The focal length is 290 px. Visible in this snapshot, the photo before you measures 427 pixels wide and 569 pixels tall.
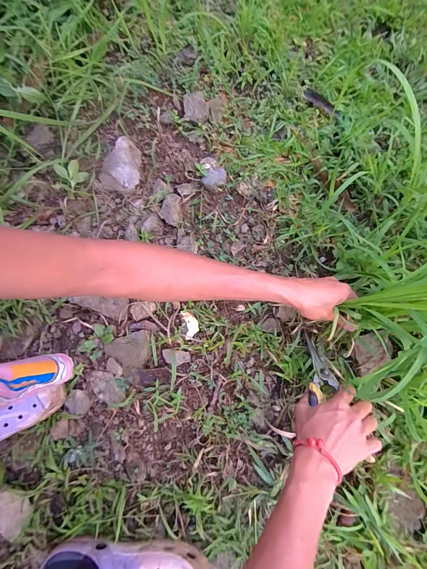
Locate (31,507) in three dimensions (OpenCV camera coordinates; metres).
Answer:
(-0.292, 0.357, 0.461)

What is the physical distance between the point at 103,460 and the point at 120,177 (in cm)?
51.6

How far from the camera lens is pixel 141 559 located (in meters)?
0.408

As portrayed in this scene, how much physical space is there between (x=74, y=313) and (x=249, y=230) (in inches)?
14.12

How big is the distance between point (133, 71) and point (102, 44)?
103 mm

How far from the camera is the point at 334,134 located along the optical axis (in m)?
0.548

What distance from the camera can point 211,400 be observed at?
19.06 inches

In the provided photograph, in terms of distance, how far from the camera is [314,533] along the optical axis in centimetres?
28.9

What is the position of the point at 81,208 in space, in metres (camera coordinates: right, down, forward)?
(-0.258, -0.149, 0.565)

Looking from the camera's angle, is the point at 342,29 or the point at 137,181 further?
the point at 342,29

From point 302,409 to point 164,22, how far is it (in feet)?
2.603

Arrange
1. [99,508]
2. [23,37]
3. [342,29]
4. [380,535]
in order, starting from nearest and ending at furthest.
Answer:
[380,535] < [99,508] < [23,37] < [342,29]

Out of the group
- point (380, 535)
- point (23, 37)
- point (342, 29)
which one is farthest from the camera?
point (342, 29)

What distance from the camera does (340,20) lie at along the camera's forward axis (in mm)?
623

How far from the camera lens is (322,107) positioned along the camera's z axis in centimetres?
56.6

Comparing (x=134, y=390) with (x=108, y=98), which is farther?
(x=108, y=98)

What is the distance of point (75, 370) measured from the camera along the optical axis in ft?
1.615

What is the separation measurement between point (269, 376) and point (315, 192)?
0.344 m

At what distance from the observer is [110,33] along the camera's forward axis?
60.9 centimetres

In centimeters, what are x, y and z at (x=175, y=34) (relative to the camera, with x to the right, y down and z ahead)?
(-8.1, -53.0, 61.2)

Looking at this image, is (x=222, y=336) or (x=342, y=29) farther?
(x=342, y=29)

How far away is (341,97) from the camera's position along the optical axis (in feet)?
1.906

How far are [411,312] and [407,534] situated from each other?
0.351 metres
